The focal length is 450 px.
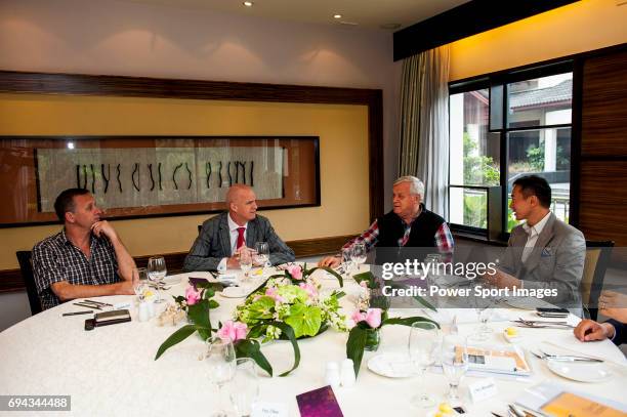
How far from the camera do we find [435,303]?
1.98 metres

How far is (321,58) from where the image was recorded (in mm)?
4633

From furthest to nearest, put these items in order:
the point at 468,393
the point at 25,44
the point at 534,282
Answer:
the point at 25,44
the point at 534,282
the point at 468,393

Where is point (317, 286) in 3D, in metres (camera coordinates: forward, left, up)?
(2.14, -0.02, -0.37)

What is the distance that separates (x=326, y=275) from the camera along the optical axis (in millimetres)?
2697

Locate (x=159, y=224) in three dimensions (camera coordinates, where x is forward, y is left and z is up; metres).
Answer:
(4.08, 1.40, -0.15)

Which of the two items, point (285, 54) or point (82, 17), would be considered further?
point (285, 54)

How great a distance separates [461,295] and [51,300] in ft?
7.31

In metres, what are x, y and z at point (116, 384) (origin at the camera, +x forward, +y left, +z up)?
(1.41, 0.62, -0.55)

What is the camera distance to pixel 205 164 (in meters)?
4.20

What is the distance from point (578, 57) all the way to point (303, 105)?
95.3 inches

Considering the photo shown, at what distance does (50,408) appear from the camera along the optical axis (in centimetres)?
130

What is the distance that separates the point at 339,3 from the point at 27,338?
136 inches

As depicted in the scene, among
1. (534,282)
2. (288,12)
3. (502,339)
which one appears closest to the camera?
(502,339)

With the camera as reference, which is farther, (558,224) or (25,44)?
(25,44)

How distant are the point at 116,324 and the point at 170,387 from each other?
712 millimetres

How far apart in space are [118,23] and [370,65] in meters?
2.52

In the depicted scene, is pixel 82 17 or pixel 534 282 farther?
pixel 82 17

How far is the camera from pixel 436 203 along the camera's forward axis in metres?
4.61

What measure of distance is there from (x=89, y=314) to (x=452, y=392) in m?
1.66

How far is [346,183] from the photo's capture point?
4.89m

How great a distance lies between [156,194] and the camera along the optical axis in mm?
4043

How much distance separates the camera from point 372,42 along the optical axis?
4.88 m
